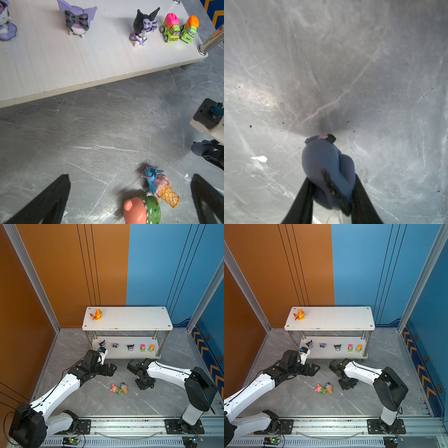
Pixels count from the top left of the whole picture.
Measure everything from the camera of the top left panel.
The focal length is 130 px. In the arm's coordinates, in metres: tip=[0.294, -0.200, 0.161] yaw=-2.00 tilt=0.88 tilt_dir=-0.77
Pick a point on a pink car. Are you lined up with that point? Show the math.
Pink car: at (169, 28)
Where the gripper would land, going straight down: (98, 168)
Error right in the image ≈ 0.118 m
Error up in the image ≈ 0.262 m
Image right, in the arm's axes = (cos(yaw), sin(yaw)) = (cos(-2.00), sin(-2.00)) = (-0.416, -0.909)
Image up, in the arm's axes = (-sin(yaw), cos(yaw)) = (0.909, -0.416)
Move = error right × image right + error up × image up = 0.118 × (-0.416, -0.909) + 0.262 × (0.909, -0.416) = (0.189, -0.216) m
New position = tip + move = (0.294, -0.200) + (0.189, -0.216) = (0.483, -0.416) m
Distance to move = √(0.189² + (-0.216)²) = 0.287 m
Lined up (within 0.02 m)? 0.287 ≥ 0.02, so no
